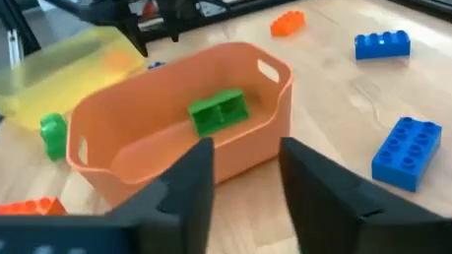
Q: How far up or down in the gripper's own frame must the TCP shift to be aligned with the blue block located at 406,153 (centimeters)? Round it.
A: The up/down offset of the blue block located at 406,153 from the tool axis, in the gripper's frame, is 7 cm down.
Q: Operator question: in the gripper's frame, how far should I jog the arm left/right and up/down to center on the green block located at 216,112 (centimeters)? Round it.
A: The in-plane displacement from the gripper axis to the green block located at 216,112 amounts to 1 cm left and 9 cm down.
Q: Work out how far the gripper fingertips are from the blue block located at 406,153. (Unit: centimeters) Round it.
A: Distance is 20 cm.
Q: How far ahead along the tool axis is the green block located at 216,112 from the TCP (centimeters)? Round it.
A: 23 cm in the pointing direction.
